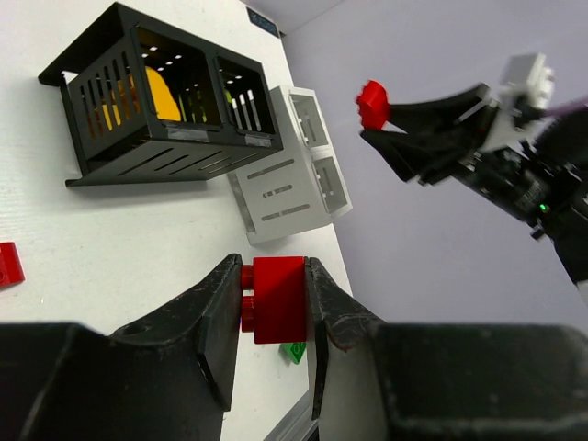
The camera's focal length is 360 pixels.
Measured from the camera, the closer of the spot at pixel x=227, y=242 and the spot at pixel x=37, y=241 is the spot at pixel x=37, y=241.
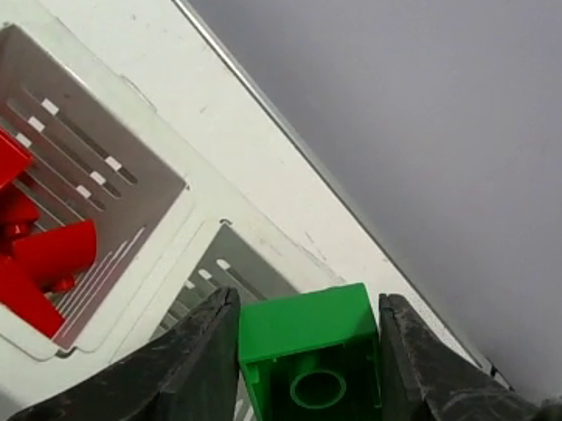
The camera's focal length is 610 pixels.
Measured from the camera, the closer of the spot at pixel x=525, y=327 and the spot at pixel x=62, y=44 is the spot at pixel x=62, y=44.
